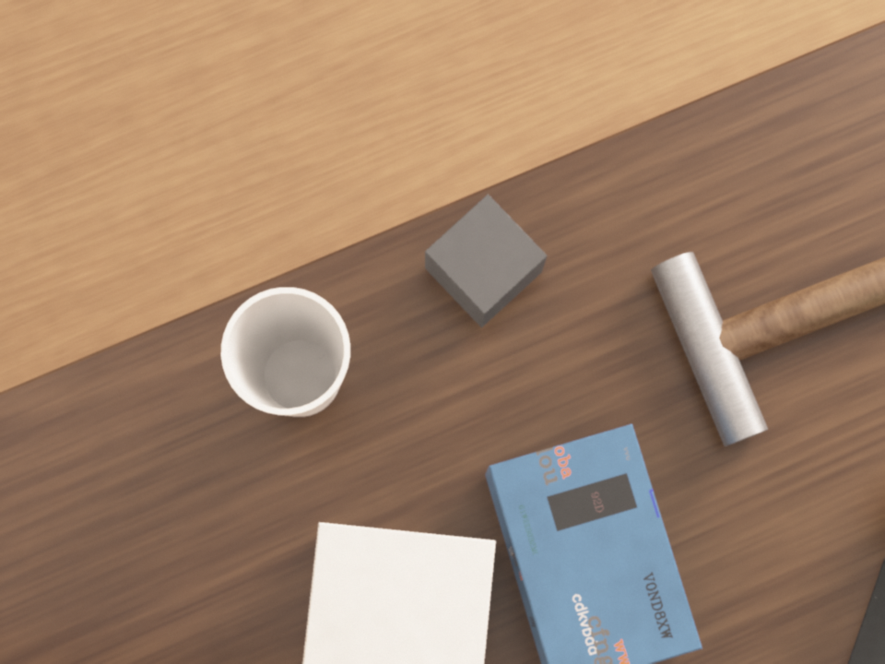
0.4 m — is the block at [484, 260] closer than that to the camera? nope
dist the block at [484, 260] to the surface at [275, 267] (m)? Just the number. 0.838
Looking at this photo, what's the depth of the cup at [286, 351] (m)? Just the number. 0.974
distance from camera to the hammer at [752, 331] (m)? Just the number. 0.956
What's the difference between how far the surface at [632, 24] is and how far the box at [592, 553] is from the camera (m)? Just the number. 0.899
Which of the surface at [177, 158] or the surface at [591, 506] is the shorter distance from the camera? surface at [591, 506]
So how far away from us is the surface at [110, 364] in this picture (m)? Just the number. 0.976
